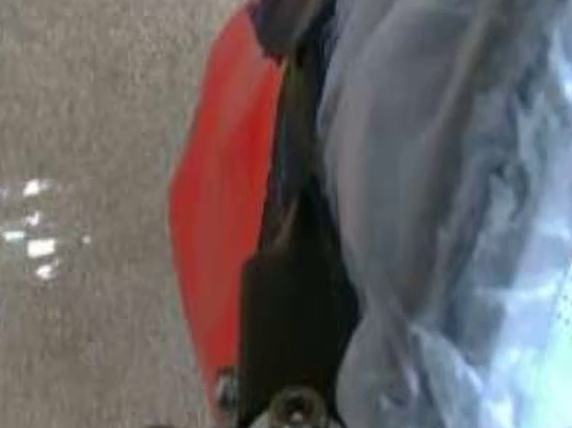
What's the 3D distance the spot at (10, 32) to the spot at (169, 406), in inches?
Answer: 7.0 in or so.
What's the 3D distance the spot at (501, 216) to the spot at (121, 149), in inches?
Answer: 13.6 in or so.
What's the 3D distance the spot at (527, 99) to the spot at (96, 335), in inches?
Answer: 12.9 in or so.
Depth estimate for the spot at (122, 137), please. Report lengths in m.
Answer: Roughly 0.405 m.
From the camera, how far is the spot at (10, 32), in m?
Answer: It's about 0.391 m away.
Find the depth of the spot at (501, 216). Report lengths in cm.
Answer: 8.1 cm from the camera.
